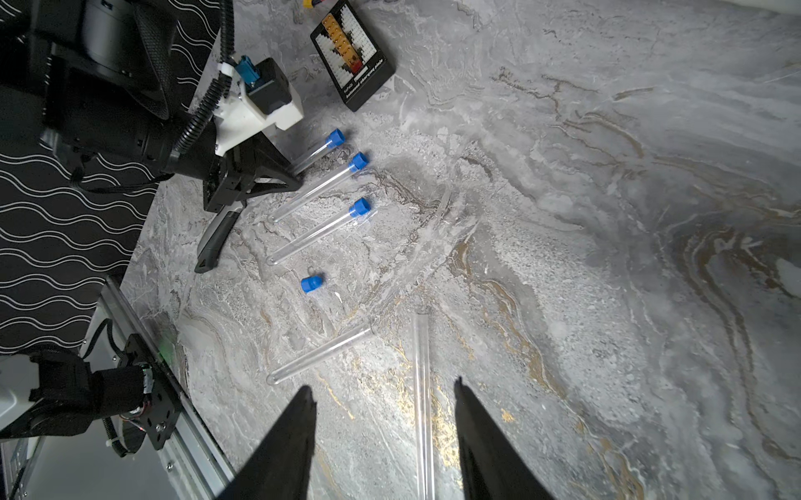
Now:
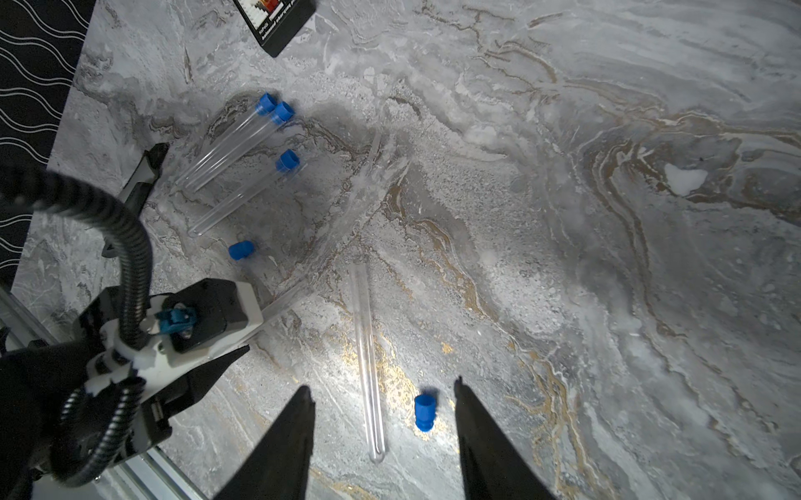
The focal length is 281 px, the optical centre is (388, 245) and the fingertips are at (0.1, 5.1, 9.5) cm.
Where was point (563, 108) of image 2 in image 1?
[650, 185]
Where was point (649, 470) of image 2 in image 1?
out of view
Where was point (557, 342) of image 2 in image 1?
[634, 435]
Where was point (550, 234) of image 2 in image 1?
[630, 316]
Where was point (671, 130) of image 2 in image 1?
[786, 222]
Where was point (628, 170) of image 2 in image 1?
[728, 260]
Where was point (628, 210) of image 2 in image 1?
[727, 303]
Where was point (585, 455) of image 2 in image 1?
out of view
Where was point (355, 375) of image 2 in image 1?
[409, 423]
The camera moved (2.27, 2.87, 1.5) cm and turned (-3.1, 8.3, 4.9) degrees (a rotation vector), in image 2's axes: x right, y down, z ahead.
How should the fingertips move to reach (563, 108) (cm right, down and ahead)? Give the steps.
In image 1: (650, 185)
Lens distortion: small, but non-square pixels can throw off triangulation
Depth ≈ 20.9 cm
Right of the camera ≈ 13.1 cm
Down from the camera ≈ -9.5 cm
From the fingertips = (right, down, depth) - fingertips = (13.1, -9.5, 20.9) - (0.1, 5.1, 9.5) = (13.0, -14.6, 11.4) cm
Between the fingers? no
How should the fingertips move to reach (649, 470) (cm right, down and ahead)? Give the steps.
In image 1: out of view, so can't triangulate
Depth ≈ 17.1 cm
Right of the camera ≈ 15.9 cm
Down from the camera ≈ 12.8 cm
From the fingertips = (right, down, depth) - fingertips = (15.9, 12.8, 17.1) - (0.1, 5.1, 9.5) = (15.8, 7.7, 7.6) cm
Between the fingers? no
